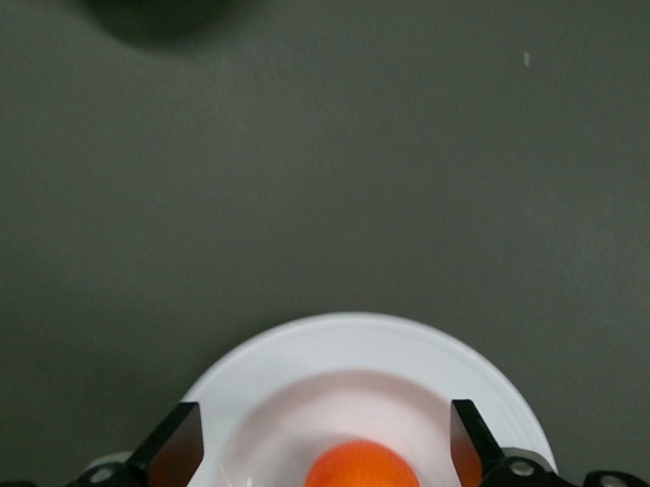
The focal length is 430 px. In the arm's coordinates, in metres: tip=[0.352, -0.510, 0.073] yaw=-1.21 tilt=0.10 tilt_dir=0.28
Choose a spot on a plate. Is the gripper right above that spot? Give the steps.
Plate: pixel (318, 383)
Where the gripper would land: (335, 381)
Offset right in the image ≈ -0.009 m
Offset up in the image ≈ -0.001 m
Image right, in the arm's axes = (cos(yaw), sin(yaw)) = (cos(-1.21), sin(-1.21)) = (0.353, -0.936)
Image up, in the arm's axes = (-sin(yaw), cos(yaw)) = (0.936, 0.353)
Move = offset right × image right + offset up × image up = -0.009 × (0.353, -0.936) + (-0.001) × (0.936, 0.353) = (-0.004, 0.008) m
Target = tip + move = (0.352, -0.510) + (-0.004, 0.008) = (0.348, -0.502) m
Length of the move = √((-0.004)² + 0.008²) = 0.009 m
Lined up (within 0.02 m)? 0.009 < 0.02, so yes
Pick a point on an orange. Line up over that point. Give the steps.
Orange: pixel (359, 485)
Where the gripper would land: (335, 381)
Offset right in the image ≈ 0.013 m
Offset up in the image ≈ -0.043 m
Image right, in the arm's axes = (cos(yaw), sin(yaw)) = (cos(-1.21), sin(-1.21)) = (0.353, -0.936)
Image up, in the arm's axes = (-sin(yaw), cos(yaw)) = (0.936, 0.353)
Move = offset right × image right + offset up × image up = 0.013 × (0.353, -0.936) + (-0.043) × (0.936, 0.353) = (-0.036, -0.027) m
Target = tip + move = (0.352, -0.510) + (-0.036, -0.027) = (0.316, -0.537) m
Length of the move = √((-0.036)² + (-0.027)²) = 0.045 m
Already lined up (within 0.02 m)? 0.045 ≥ 0.02, so no
